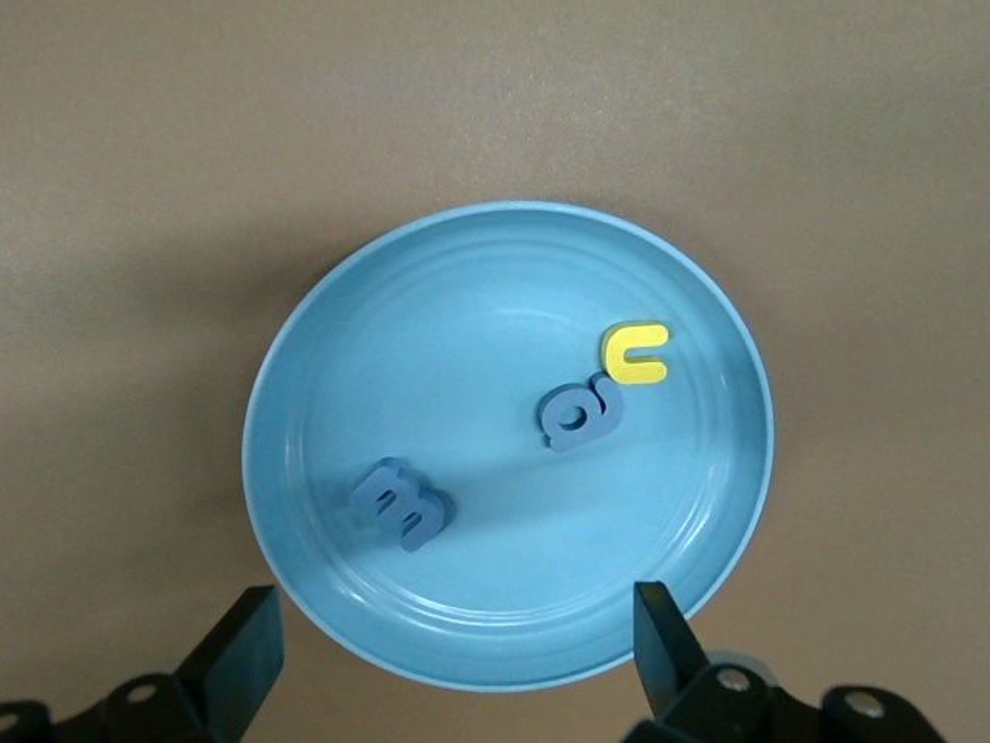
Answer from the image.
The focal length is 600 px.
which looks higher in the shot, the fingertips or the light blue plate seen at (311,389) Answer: the light blue plate seen at (311,389)
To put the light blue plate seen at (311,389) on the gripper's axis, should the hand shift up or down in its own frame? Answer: up
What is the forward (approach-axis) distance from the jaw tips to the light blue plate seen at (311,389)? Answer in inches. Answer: 2.4 in
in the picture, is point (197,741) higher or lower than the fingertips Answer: lower
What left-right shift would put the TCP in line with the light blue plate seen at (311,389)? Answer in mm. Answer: 57 mm to the left
